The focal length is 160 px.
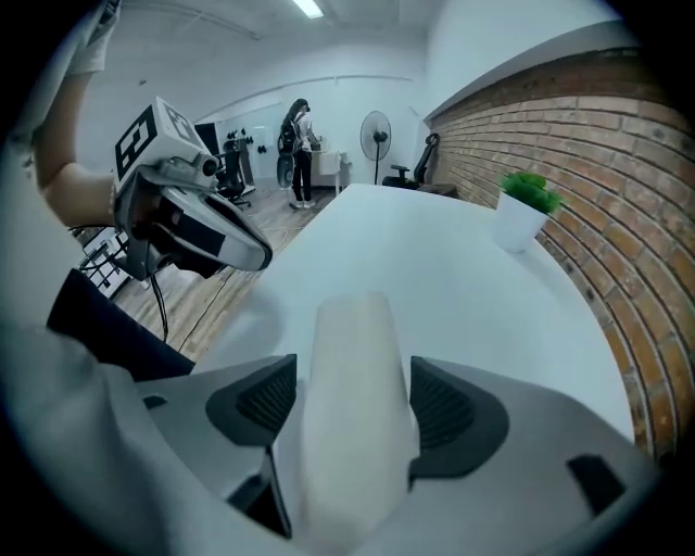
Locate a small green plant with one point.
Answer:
[523,211]

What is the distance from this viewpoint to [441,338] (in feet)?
0.440

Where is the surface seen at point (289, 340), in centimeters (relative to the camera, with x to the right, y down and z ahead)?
(-5.2, 5.4, 13.1)

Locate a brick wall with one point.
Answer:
[521,130]

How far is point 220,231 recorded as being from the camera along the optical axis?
100 mm

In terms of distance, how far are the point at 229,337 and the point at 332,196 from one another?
3231mm

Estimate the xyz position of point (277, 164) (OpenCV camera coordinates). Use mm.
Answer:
(-1017, -1584, 1932)

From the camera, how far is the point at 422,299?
0.553ft

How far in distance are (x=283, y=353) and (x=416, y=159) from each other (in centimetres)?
332.4

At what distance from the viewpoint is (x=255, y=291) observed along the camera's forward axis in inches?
6.76

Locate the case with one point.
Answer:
(352, 357)

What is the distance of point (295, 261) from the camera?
0.213 meters

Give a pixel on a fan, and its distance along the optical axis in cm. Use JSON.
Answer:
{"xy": [375, 126], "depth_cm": 214.3}

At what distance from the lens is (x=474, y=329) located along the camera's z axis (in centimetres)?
14.0

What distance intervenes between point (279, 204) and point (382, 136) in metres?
2.090

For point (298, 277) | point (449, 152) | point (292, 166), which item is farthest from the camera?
point (292, 166)

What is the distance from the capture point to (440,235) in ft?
0.925

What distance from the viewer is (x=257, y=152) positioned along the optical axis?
9.743ft

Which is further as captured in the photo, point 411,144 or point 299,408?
point 411,144

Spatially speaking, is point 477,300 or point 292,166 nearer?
point 477,300

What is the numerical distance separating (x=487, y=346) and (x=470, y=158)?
1468 mm
